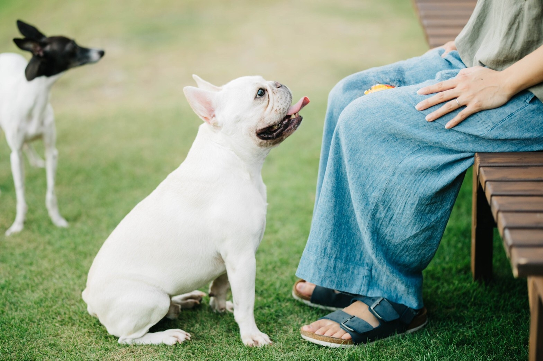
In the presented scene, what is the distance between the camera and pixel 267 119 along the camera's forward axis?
2.41 metres

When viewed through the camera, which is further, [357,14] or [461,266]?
[357,14]

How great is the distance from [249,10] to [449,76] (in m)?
11.4

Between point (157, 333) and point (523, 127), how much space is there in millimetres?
1853

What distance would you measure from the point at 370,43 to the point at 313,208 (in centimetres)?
700

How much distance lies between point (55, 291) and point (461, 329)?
2223 millimetres

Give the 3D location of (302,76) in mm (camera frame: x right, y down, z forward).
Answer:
(492, -1669, 8180)

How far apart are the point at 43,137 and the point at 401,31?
28.9 feet

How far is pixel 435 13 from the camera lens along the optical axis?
149 inches

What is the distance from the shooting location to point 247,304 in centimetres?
239

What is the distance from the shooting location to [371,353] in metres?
2.26

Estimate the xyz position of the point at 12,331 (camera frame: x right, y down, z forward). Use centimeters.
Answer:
(-130, 76, 256)

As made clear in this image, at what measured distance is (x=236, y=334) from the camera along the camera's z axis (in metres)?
2.51

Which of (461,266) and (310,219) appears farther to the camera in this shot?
(310,219)

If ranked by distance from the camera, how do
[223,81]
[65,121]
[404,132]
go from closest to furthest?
[404,132] < [65,121] < [223,81]

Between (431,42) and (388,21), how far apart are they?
926 centimetres

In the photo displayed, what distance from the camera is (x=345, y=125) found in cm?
223

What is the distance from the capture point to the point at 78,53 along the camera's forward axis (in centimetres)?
424

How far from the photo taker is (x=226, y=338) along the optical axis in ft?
8.14

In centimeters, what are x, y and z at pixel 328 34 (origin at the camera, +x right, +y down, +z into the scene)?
(122, -314, 1096)

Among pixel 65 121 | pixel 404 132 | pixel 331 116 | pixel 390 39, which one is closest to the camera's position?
pixel 404 132

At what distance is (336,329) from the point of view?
237 cm

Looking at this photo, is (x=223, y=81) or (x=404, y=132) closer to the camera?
(x=404, y=132)
